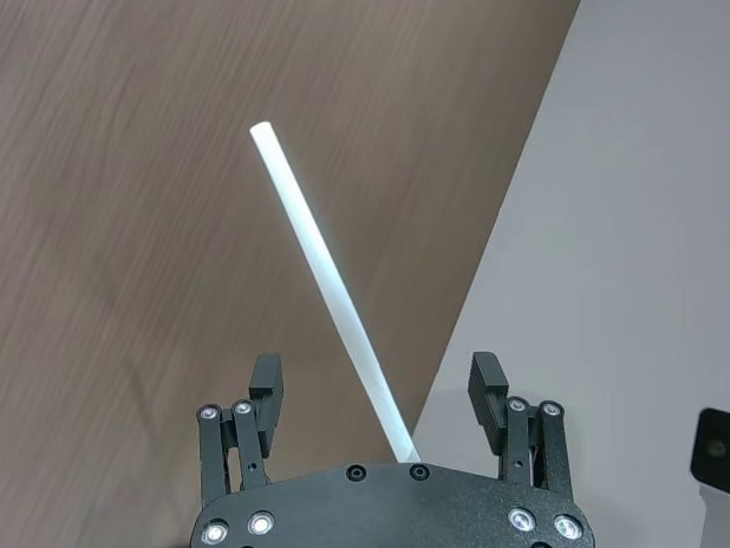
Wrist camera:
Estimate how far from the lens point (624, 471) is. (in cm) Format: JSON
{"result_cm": 53.0}

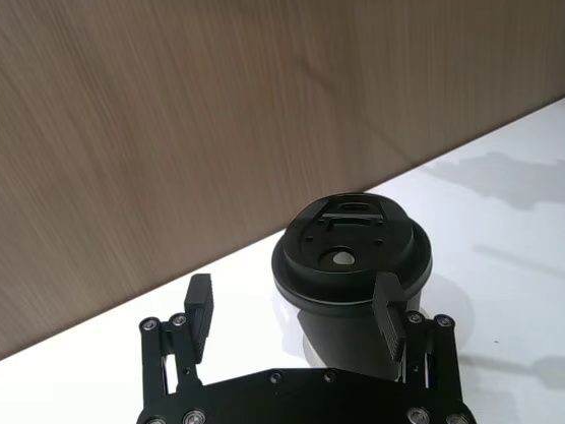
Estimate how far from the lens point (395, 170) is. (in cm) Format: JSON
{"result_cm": 47.9}

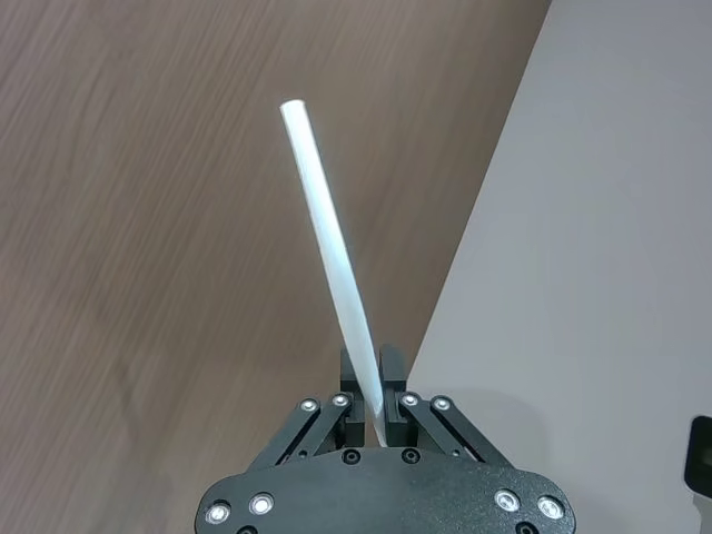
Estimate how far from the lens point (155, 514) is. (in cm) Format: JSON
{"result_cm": 39.8}

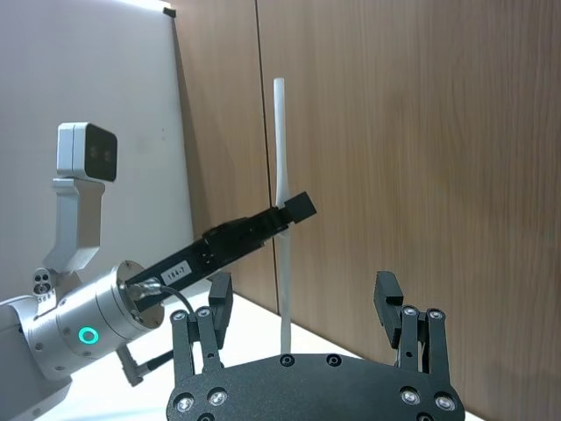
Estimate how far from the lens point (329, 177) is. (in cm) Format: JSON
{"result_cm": 50.2}

